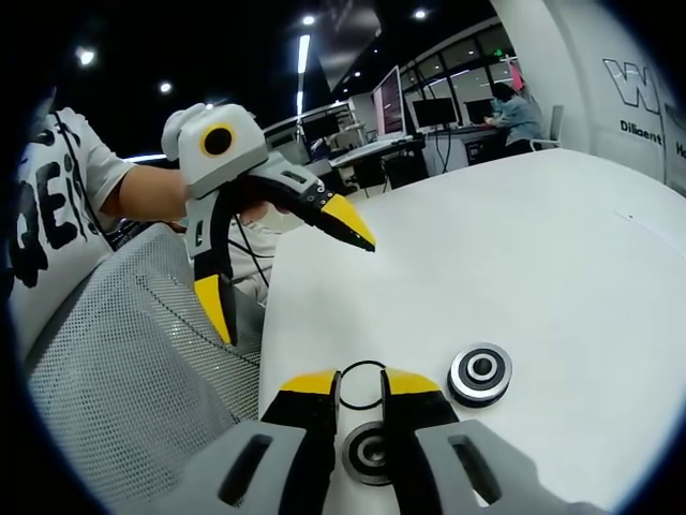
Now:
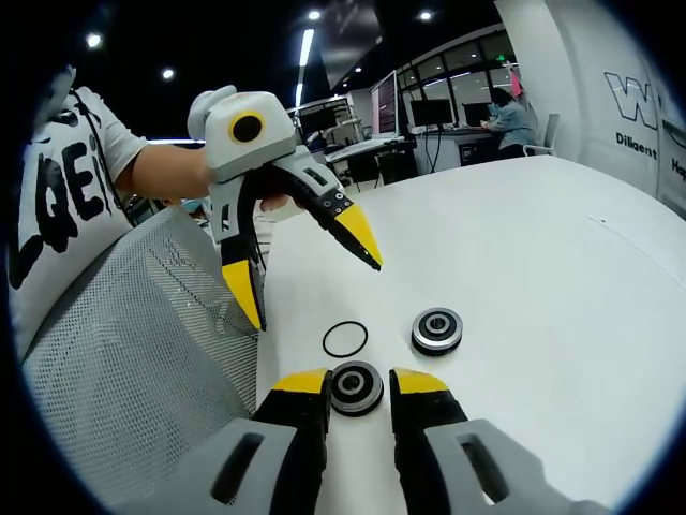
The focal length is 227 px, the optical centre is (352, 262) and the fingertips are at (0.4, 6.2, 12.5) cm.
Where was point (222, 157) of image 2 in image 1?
[196, 172]
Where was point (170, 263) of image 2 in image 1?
[158, 287]
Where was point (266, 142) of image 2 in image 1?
[238, 152]
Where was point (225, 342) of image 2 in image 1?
[225, 370]
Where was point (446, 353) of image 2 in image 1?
[491, 402]
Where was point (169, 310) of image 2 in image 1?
[160, 340]
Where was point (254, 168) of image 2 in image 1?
[229, 181]
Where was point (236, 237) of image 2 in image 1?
[208, 252]
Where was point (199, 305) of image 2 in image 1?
[193, 332]
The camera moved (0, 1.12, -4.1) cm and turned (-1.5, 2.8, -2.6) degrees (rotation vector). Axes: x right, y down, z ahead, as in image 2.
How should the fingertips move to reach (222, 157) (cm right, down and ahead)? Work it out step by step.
In image 1: (196, 172)
Lens distortion: too large to triangulate
Depth ~ 13.8 cm
Right of the camera ~ -9.9 cm
Down from the camera ~ -8.0 cm
Offset = (right, down, depth) - fingertips = (-9.9, -8.0, 13.8) - (0.4, 6.2, 12.5) = (-10.3, -14.2, 1.3) cm
Would closing now pinch that exact spot? no
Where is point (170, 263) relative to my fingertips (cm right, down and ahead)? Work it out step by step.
In image 1: (158, 287)
Lens distortion: too large to triangulate
Depth ~ 20.7 cm
Right of the camera ~ -21.8 cm
Down from the camera ~ 0.2 cm
Offset = (right, down, depth) - fingertips = (-21.8, 0.2, 20.7) - (0.4, 6.2, 12.5) = (-22.2, -6.0, 8.2) cm
Would closing now pinch that exact spot? no
